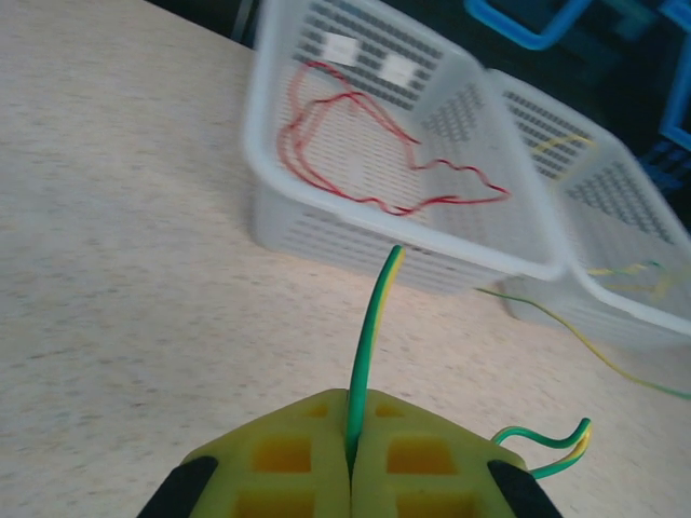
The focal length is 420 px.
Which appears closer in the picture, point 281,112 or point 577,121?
point 281,112

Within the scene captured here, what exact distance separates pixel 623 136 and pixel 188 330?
0.670 metres

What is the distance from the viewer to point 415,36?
0.493 meters

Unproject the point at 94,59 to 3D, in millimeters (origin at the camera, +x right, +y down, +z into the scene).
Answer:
(-222, -175, 367)

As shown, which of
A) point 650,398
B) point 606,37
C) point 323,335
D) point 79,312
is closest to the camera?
point 79,312

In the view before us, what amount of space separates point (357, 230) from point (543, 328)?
278 mm

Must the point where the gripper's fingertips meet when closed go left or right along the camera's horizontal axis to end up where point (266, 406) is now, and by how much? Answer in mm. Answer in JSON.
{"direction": "left", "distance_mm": 52}

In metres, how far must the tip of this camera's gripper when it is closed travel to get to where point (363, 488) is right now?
0.036

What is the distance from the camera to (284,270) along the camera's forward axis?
333 millimetres

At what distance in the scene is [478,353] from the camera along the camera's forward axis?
38.0 cm

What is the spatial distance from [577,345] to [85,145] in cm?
50.5

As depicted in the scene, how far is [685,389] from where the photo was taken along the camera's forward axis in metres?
0.510

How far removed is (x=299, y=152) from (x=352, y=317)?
176 mm

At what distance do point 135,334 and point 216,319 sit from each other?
0.050 metres

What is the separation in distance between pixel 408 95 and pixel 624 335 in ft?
1.218

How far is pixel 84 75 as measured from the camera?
351 mm

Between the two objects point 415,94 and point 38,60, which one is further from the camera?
point 415,94

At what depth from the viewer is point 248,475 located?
60 mm

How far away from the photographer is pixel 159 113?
366 millimetres

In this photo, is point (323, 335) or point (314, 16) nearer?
point (323, 335)

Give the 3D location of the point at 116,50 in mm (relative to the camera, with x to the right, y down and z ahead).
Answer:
(-213, -193, 386)

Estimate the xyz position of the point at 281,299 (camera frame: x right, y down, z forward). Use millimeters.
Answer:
(-48, 31, 316)

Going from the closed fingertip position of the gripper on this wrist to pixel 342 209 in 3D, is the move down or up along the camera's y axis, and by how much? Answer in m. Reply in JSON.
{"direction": "up", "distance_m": 0.062}

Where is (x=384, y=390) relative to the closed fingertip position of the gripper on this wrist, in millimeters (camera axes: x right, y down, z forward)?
(28, 64, 220)

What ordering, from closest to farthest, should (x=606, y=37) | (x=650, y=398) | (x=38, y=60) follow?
(x=38, y=60)
(x=650, y=398)
(x=606, y=37)

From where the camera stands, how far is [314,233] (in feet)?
0.973

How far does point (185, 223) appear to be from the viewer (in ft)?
1.032
